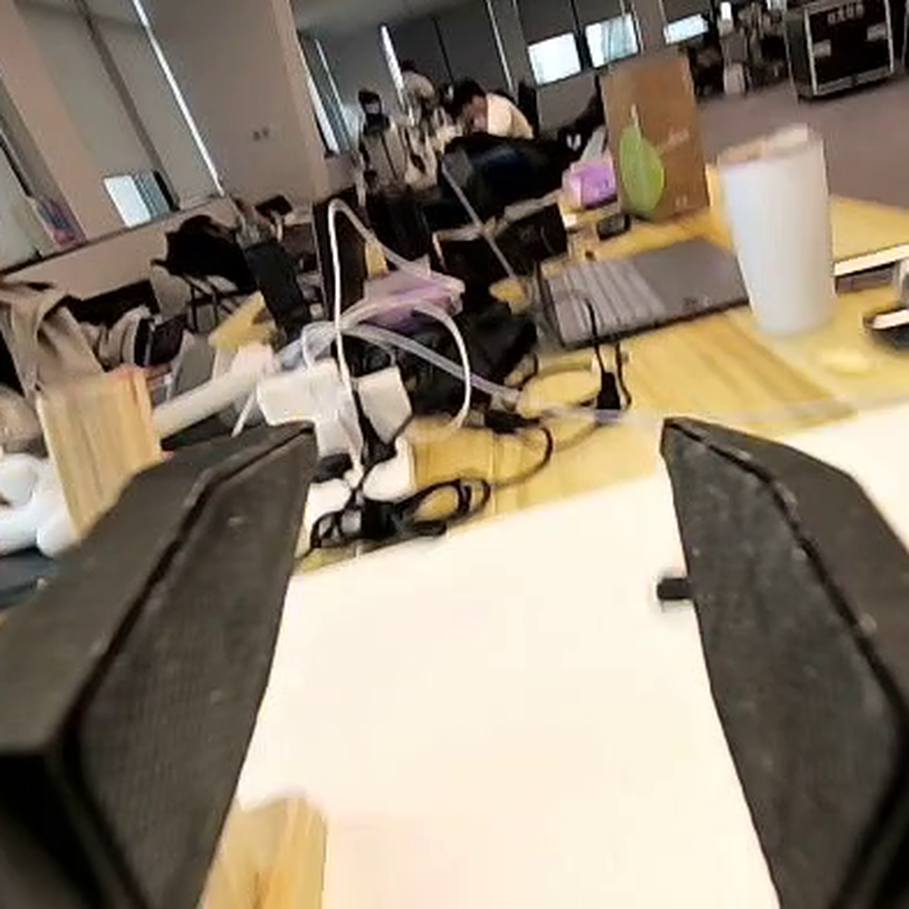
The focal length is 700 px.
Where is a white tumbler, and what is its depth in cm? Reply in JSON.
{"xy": [773, 179], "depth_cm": 59.8}
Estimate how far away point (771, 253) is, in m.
0.63
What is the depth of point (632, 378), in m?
0.67
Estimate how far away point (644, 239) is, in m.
1.17
